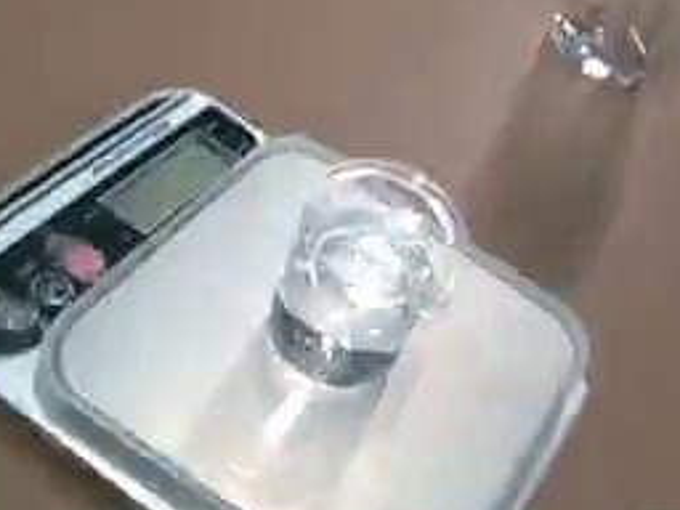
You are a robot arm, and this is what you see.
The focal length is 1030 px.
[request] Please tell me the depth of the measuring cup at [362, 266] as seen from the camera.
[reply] around 0.32 metres
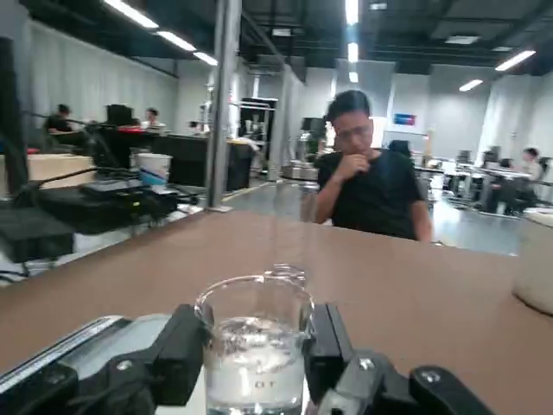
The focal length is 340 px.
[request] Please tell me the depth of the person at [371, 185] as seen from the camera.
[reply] around 1.39 metres
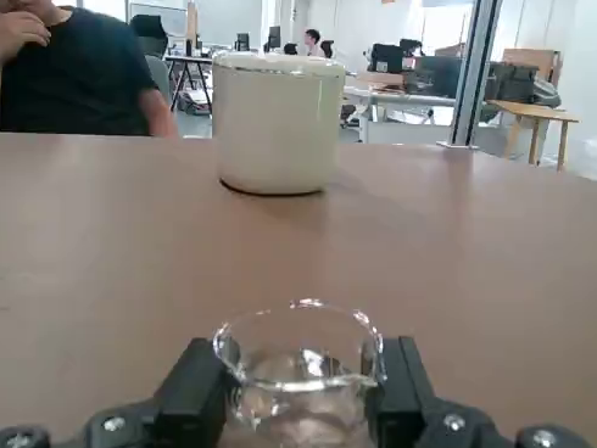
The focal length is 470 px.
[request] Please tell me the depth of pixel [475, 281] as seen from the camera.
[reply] around 0.33 metres
